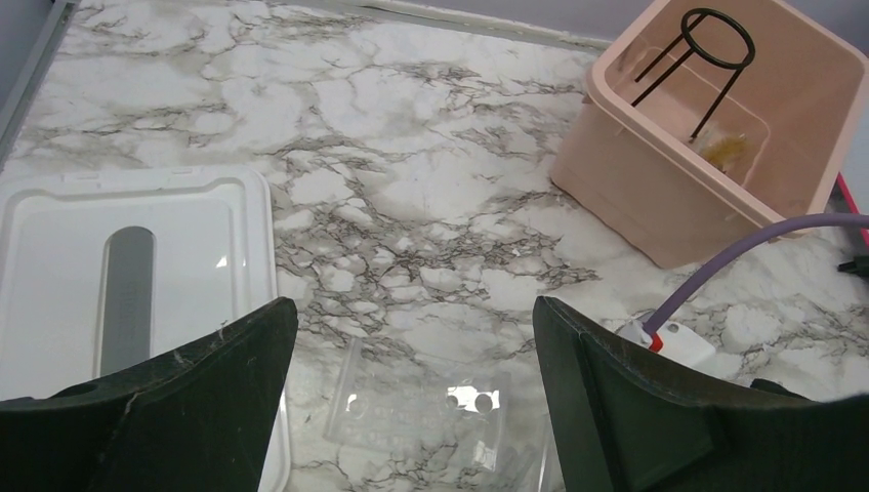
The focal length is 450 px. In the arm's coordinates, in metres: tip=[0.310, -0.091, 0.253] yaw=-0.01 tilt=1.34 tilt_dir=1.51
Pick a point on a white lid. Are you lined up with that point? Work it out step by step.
White lid: at (60, 226)
Spot straight below the gripper: (367, 405)
Error right in the picture ≈ -0.254 m
Error up in the picture ≈ 0.128 m
Picture right, in the arm's axes = (cos(yaw), sin(yaw)) = (cos(-0.01), sin(-0.01)) = (1.000, -0.010)
Picture up, in the arm's axes = (-sin(yaw), cos(yaw)) = (0.010, 1.000)
Move = error right * picture right + error up * picture up = -0.254 * (1.000, -0.010) + 0.128 * (0.010, 1.000) = (-0.253, 0.131) m
Goal = tip + move = (0.310, -0.091) + (-0.253, 0.131) = (0.057, 0.040) m
Distance to move = sqrt((-0.253)^2 + 0.131^2) = 0.285 m
Lined up (within 0.02 m)? 0.285 >= 0.02, so no
